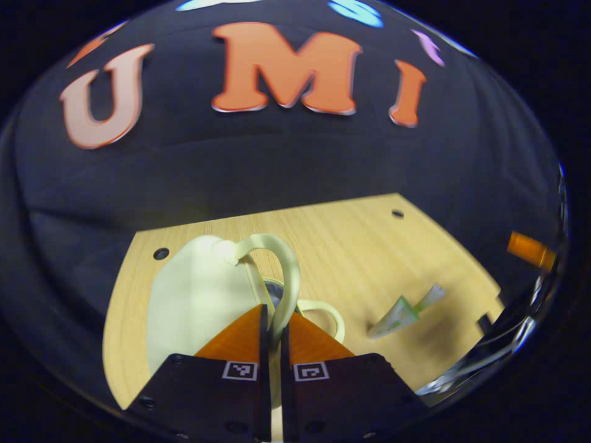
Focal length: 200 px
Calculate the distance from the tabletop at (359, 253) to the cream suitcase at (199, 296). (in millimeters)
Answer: 536
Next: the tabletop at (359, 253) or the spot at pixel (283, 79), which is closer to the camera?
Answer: spot at pixel (283, 79)
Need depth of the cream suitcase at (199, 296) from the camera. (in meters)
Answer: 0.135
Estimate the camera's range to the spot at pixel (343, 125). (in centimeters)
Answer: 51.6
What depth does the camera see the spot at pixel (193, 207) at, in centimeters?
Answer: 57.3
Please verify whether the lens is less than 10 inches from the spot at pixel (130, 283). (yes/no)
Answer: No.
